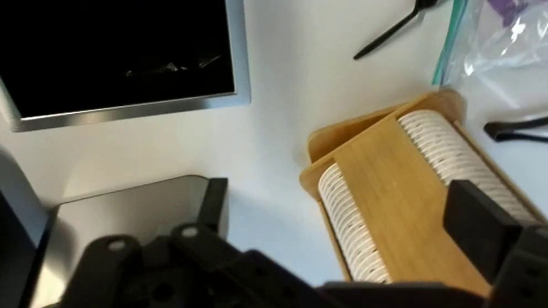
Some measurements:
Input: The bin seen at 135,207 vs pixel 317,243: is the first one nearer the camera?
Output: yes
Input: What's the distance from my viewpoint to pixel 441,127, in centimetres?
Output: about 50.1 cm
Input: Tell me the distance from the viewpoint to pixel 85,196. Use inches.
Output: about 22.1 in
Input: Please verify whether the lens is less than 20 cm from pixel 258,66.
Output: no
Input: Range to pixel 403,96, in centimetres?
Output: about 54.9 cm
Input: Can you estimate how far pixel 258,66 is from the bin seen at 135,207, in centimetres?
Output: about 24.9 cm
